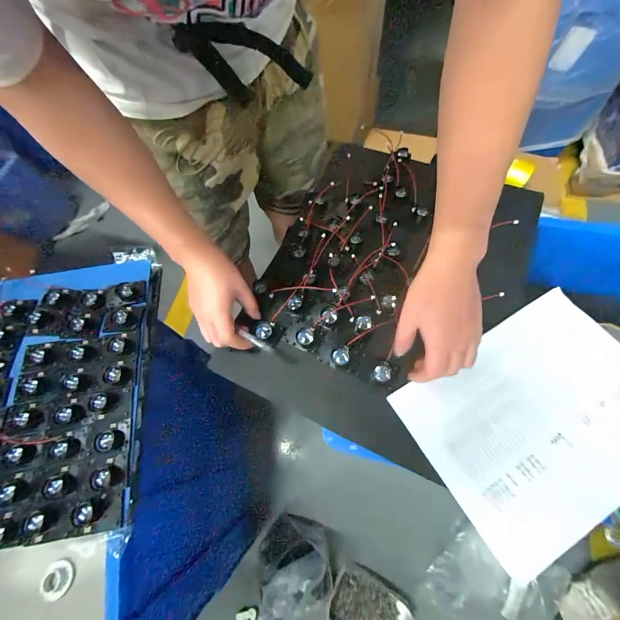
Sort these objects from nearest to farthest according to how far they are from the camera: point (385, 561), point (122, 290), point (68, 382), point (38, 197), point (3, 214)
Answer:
1. point (68, 382)
2. point (122, 290)
3. point (385, 561)
4. point (3, 214)
5. point (38, 197)

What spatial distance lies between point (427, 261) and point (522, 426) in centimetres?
23.8

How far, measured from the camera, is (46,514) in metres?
0.32

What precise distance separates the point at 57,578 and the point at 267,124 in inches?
31.95

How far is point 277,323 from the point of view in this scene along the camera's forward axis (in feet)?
1.38

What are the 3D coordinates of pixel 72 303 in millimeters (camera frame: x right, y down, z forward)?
(-353, -10, 435)

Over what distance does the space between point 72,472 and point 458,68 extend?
0.57 metres

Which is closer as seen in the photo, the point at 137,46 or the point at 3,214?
the point at 137,46

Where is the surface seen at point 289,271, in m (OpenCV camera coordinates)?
(-0.032, -0.061, 0.456)

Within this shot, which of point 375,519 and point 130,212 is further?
point 375,519

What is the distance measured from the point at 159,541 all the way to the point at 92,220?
142.4 cm

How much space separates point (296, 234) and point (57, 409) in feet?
1.32

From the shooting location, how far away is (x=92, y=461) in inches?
13.59

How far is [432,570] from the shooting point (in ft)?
2.30

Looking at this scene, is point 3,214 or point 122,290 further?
point 3,214

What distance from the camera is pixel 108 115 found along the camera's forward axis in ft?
0.96

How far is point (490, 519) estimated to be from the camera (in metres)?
0.31

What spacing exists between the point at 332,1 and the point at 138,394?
822 mm

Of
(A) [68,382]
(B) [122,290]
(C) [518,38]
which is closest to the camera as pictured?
(C) [518,38]

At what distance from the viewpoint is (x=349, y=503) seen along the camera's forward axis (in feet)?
2.82

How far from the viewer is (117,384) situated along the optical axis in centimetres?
37.1

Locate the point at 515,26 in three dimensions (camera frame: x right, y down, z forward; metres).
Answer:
(0.150, -0.206, 0.213)

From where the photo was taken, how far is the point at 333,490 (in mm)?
889
